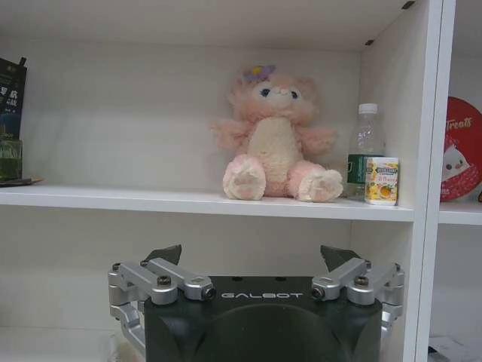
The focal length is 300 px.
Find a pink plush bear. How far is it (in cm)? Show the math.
Location: (275, 105)
Endpoints: (218, 145), (325, 129)
Size in the image = √((325 - 218)² + (145 - 129)²) = 108 px
Real size ≈ 21.2 cm
Distance from the camera = focal length · real size / size in the image = 300 · 21.2 / 108 = 58.9 cm
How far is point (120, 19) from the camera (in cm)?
55.8
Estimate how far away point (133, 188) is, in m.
0.63
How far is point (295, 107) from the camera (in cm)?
56.8
